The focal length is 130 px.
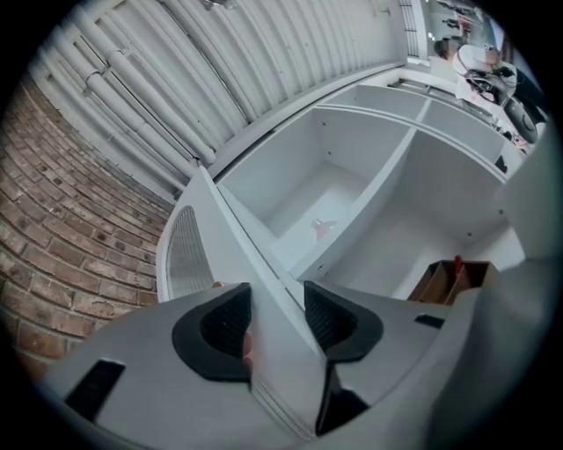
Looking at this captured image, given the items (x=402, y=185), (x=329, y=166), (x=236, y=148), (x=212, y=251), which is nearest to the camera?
(x=212, y=251)

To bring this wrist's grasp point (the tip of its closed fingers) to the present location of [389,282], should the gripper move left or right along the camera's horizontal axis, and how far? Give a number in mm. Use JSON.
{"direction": "right", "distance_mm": 278}

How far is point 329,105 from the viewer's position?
0.32m

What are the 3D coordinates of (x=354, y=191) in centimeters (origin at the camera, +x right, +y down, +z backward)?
(26.7, -11.2, -44.0)

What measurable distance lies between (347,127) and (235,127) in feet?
3.85

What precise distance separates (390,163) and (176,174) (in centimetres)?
106.0

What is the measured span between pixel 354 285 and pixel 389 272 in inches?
4.01

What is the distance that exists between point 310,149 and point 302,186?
15.0cm

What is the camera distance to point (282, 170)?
0.45 m

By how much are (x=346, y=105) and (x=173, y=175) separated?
1.00 meters

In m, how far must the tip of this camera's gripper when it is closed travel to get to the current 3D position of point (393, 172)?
0.25

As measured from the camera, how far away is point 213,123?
949mm

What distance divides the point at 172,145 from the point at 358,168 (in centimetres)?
128.6

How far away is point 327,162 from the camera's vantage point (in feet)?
1.76

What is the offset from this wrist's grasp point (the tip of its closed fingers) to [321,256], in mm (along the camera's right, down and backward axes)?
(44, -10, -51)

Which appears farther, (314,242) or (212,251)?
(314,242)

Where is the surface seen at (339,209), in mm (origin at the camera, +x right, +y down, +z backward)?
(202, -43, -436)

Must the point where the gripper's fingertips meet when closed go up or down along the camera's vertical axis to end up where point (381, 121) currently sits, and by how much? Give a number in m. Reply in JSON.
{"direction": "up", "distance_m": 0.297}

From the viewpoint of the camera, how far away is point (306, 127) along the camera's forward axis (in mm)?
390

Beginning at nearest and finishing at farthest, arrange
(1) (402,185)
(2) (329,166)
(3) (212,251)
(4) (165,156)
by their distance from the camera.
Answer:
(3) (212,251) → (1) (402,185) → (2) (329,166) → (4) (165,156)

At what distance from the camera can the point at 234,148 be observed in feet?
3.37

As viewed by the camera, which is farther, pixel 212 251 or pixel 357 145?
pixel 357 145

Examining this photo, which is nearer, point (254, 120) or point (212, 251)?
point (212, 251)

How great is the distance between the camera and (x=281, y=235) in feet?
1.57

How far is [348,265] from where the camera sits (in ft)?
1.09

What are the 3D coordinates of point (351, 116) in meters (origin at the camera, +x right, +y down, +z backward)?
(0.195, -0.292, -0.283)

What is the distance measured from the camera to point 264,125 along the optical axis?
104.6 centimetres
